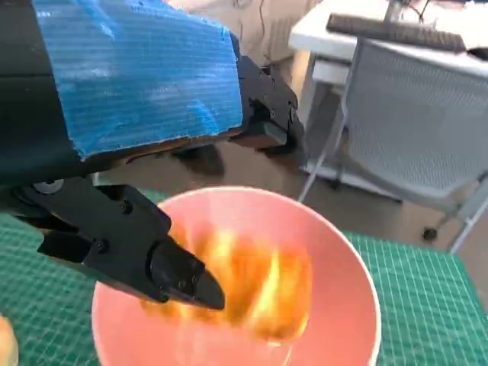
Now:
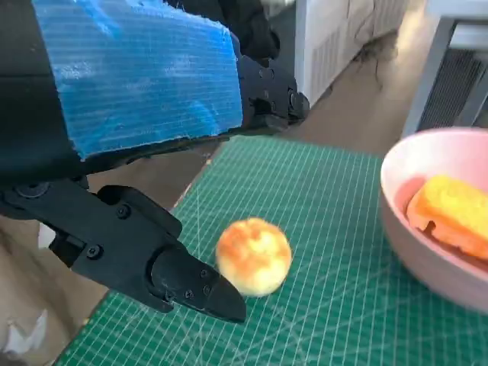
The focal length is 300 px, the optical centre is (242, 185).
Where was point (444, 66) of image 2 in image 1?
[316, 96]
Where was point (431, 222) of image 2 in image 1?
hidden
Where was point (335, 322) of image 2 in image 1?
out of view
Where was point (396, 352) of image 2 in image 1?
out of view
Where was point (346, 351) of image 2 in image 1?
out of view
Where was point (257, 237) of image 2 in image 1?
out of view
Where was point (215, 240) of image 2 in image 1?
out of view
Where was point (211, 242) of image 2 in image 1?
out of view
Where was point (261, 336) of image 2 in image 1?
out of view
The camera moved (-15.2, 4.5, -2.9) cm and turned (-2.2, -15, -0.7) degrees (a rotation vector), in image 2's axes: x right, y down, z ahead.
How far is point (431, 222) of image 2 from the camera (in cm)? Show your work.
Match in image 1: hidden, so can't triangulate
Estimated depth ~ 27.6 cm
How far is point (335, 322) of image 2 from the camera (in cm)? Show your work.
Match in image 1: out of view, so can't triangulate
Estimated depth ~ 27.5 cm
